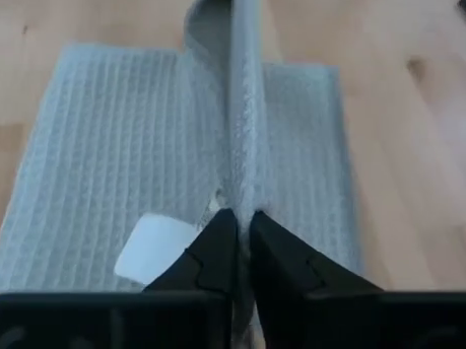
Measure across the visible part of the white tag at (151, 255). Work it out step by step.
Real span ≈ 3.8 cm
Edge pixels: (138, 281), (173, 218)
Span in pixels = sqrt((173 - 138)^2 + (281 - 218)^2) = 72 px
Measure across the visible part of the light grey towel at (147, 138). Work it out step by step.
Real span ≈ 20.6 cm
Edge pixels: (27, 148), (342, 123)
Span in pixels = sqrt((342 - 27)^2 + (148 - 123)^2) = 316 px
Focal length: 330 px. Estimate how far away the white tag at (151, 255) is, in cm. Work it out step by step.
Depth = focal length * real span / span in pixels = 330 * 3.8 / 72 = 17.4 cm
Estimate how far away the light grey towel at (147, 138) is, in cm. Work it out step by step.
Depth = focal length * real span / span in pixels = 330 * 20.6 / 316 = 21.5 cm
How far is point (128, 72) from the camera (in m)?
0.235
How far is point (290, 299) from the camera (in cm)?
6.5
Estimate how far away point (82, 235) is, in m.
0.182
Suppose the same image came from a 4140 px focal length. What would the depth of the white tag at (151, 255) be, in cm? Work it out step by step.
Depth = focal length * real span / span in pixels = 4140 * 3.8 / 72 = 218.5 cm
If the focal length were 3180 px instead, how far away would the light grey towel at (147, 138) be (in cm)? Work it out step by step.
Depth = focal length * real span / span in pixels = 3180 * 20.6 / 316 = 207.3 cm
